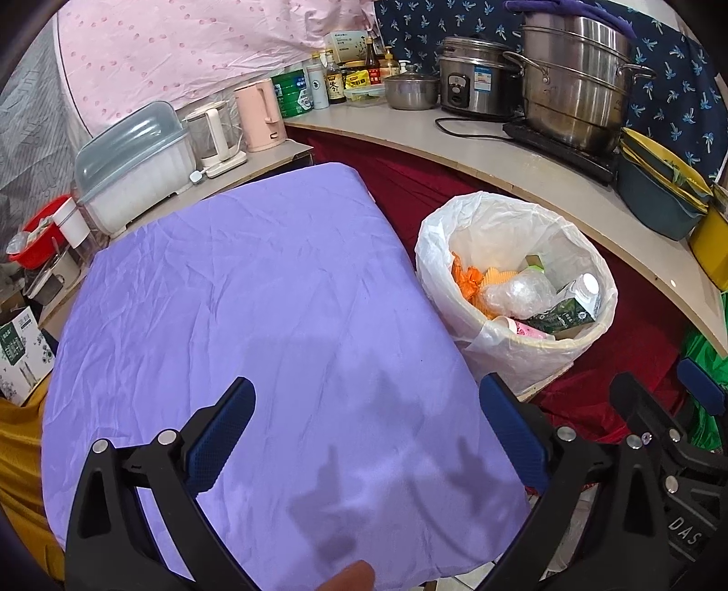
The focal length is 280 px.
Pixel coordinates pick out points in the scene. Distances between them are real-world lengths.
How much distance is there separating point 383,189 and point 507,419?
794mm

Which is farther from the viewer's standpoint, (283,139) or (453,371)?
(283,139)

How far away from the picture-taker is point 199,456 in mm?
62

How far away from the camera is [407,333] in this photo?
0.281 meters

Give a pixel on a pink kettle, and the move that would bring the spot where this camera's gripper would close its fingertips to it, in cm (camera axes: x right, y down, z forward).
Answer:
[260,114], offset (-33.7, -61.7, 58.7)

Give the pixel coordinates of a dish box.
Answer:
(132, 168)

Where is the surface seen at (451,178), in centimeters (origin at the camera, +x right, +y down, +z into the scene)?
(17.9, -24.1, 52.7)

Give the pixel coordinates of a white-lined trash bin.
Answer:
(460, 237)

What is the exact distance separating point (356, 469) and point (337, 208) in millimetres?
379

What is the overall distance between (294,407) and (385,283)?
17.2cm

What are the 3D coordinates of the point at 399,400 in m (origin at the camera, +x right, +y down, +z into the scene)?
(0.031, 0.094, 0.235)

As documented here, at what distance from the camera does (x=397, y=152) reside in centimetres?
60.9

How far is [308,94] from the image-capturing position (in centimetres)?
84.9

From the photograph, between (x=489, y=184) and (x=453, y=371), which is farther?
(x=489, y=184)

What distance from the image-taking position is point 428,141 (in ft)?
1.750

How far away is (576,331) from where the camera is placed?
27.0cm

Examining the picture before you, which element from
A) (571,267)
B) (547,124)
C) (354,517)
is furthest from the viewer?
(547,124)

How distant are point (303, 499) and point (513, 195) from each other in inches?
19.74

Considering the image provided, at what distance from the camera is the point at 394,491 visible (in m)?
0.182

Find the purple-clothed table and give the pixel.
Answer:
[237, 291]

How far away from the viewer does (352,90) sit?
80.7cm
